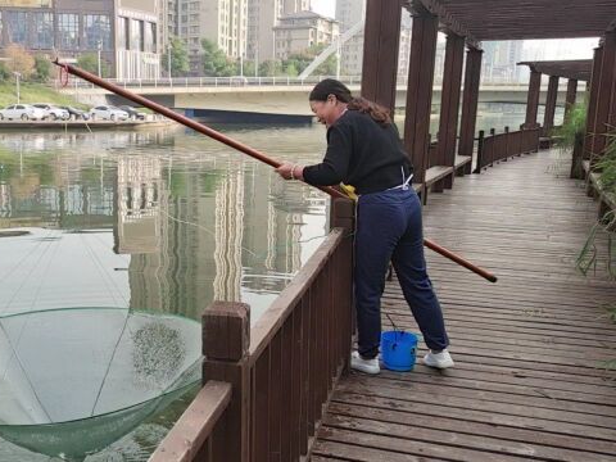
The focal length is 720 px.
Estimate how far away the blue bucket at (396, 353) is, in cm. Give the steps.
Edges: (398, 330), (398, 371)
Actual span ≈ 23.7 cm
Span in pixels = 371 - 330 = 41 px
Depth = focal length * actual span / span in pixels = 720 * 23.7 / 41 = 416.2 cm
